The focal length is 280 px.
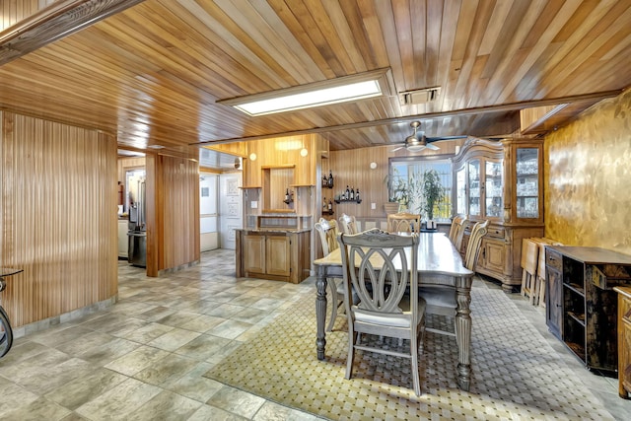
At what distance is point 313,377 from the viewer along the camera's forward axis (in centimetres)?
206

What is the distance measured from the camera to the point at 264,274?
475 centimetres

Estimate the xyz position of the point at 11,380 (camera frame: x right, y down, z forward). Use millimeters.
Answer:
(-2280, 1271, 2070)

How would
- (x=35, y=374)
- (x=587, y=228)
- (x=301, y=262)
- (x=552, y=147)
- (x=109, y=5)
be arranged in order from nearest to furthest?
(x=109, y=5) < (x=35, y=374) < (x=587, y=228) < (x=552, y=147) < (x=301, y=262)

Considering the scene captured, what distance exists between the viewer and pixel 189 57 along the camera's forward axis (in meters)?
1.83

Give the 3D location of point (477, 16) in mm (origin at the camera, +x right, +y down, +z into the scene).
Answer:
(846, -1013, 1440)

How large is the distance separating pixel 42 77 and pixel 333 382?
3076mm

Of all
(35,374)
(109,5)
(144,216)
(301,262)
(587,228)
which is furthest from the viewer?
(144,216)

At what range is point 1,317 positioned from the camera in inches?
88.3

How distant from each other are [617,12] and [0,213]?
16.0 ft

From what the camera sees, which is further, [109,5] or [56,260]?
[56,260]

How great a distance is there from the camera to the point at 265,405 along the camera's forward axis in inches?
69.6

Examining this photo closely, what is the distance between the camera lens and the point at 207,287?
14.3ft

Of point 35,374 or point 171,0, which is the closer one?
point 171,0

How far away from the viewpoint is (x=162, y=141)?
4152 millimetres

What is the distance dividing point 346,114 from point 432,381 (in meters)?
2.58

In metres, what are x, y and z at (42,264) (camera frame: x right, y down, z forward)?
(-2.95, 0.59, 2.98)

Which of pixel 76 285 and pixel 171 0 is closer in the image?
pixel 171 0

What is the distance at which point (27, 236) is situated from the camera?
287 centimetres

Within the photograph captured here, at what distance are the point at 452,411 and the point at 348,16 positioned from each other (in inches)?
93.2

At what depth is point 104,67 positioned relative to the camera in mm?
1907

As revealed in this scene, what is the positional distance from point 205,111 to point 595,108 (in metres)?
3.88

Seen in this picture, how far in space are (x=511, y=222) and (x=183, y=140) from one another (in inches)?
191
